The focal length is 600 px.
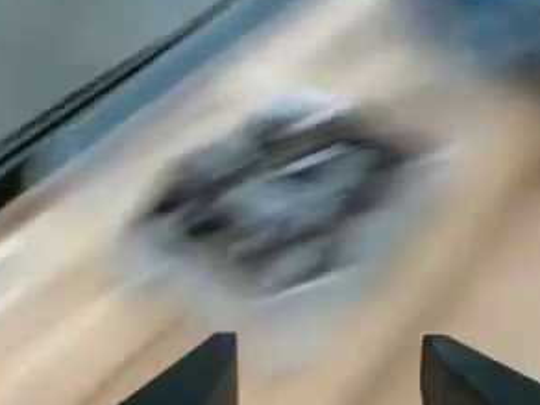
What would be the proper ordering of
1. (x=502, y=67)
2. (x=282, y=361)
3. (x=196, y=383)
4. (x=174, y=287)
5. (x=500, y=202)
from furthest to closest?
(x=502, y=67), (x=500, y=202), (x=174, y=287), (x=282, y=361), (x=196, y=383)

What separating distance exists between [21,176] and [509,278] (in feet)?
0.918

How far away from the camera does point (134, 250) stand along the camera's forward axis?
1.068 feet

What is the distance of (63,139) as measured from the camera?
370mm

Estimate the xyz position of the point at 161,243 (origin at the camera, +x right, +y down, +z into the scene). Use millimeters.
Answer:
(-57, 22, 315)

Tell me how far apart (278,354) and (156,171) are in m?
0.145

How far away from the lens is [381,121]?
38.2 cm

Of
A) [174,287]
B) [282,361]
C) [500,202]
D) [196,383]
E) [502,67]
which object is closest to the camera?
[196,383]

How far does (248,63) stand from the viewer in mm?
430

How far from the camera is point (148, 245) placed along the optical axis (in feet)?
1.063

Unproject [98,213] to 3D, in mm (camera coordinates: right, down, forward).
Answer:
(-98, 7, 345)

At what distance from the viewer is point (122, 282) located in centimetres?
31.2

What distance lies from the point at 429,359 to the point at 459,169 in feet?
0.889

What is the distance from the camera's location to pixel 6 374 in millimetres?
281

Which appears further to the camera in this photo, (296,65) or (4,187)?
(296,65)

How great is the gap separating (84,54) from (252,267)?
1769 millimetres

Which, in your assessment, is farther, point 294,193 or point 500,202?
point 500,202

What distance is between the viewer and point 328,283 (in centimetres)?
29.4

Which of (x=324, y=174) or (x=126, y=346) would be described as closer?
(x=126, y=346)

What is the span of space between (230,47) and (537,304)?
0.898ft

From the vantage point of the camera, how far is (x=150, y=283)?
1.017ft

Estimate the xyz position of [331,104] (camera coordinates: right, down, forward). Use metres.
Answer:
(0.040, -0.063, 0.395)
